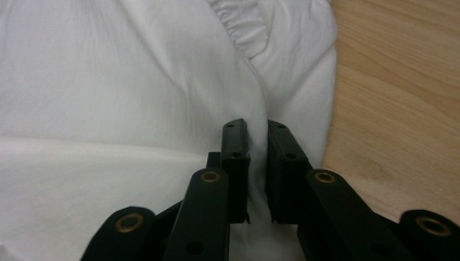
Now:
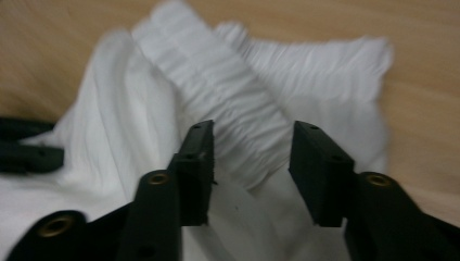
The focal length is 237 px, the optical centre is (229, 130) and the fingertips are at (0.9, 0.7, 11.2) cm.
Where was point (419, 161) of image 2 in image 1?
[345, 145]
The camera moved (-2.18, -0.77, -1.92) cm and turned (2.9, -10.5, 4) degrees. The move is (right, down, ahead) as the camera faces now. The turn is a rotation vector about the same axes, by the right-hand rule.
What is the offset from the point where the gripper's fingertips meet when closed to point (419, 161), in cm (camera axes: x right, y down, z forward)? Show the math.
Same point in image 1: (345, 145)
Lens distortion: small, but the parallax is too slight for a reliable depth
Depth by eye ≈ 12.2 cm
Right of the camera = (x − centre x) × depth ÷ focal length = (419 − 229) × 12.2 ÷ 237 = 9.8 cm
Down from the camera = (y − centre y) × depth ÷ focal length = (161 − 130) × 12.2 ÷ 237 = 1.6 cm
Offset = (right, down, depth) − fingertips = (9.8, 1.6, 12.2) − (0.9, 0.7, 11.2) = (8.9, 0.9, 1.0) cm
Between the fingers? no
